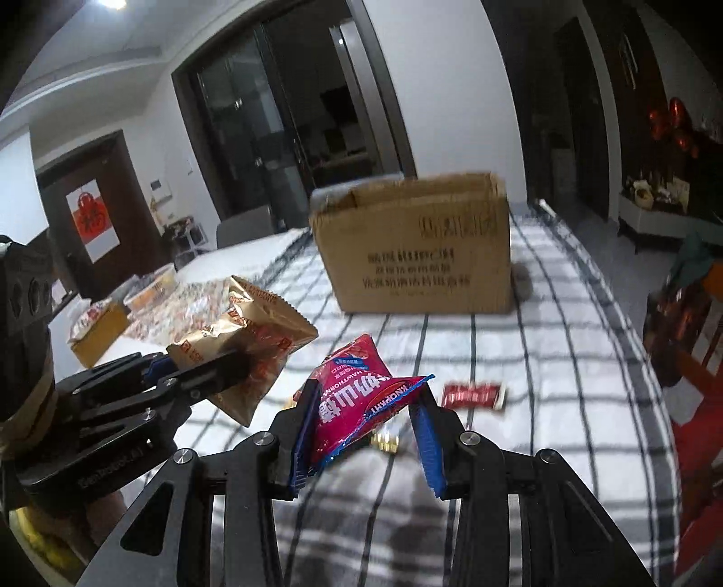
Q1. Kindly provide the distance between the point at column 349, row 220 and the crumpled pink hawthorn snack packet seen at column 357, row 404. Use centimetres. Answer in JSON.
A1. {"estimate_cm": 24.3}

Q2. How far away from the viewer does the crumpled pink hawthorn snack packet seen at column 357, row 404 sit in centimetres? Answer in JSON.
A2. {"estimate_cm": 10.7}

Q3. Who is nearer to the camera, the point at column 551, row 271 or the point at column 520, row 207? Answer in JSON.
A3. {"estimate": "point at column 551, row 271"}

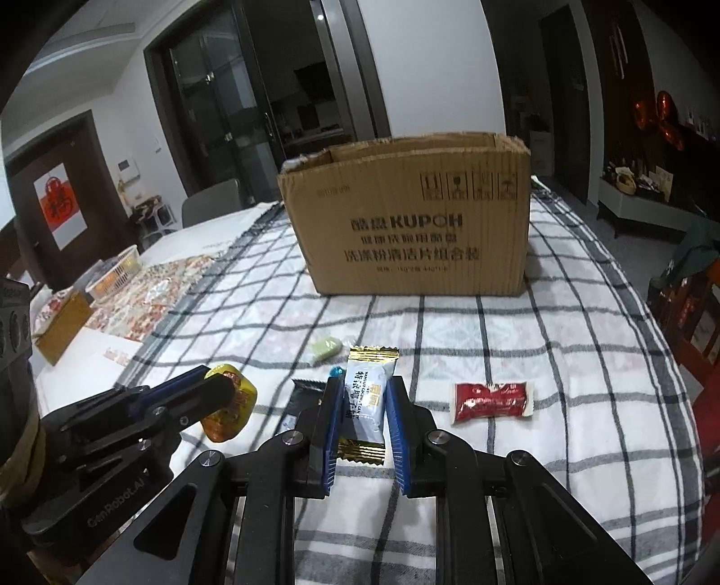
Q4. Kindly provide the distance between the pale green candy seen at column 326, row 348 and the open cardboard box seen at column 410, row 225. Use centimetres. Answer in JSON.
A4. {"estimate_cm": 13.7}

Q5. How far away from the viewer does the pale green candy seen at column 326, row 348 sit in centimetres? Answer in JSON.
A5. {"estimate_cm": 25.5}

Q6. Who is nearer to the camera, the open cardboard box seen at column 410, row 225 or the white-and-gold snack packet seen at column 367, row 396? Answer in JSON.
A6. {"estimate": "white-and-gold snack packet"}

